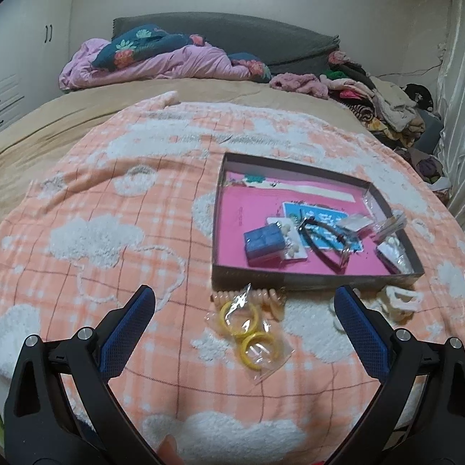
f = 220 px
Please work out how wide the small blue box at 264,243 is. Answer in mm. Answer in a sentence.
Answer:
The small blue box at 264,243 has a width of 44 mm.
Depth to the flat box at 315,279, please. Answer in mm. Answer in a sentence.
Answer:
The z-distance from the camera to the flat box at 315,279 is 214 mm.
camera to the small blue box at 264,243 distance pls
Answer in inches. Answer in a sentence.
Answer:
The estimated depth of the small blue box at 264,243 from the camera is 9.2 in.
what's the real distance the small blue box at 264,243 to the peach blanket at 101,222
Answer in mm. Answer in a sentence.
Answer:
A string stretched from the small blue box at 264,243 to the peach blanket at 101,222 would measure 217 mm.
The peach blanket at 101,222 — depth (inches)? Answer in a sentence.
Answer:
The distance between the lens and the peach blanket at 101,222 is 10.0 in.
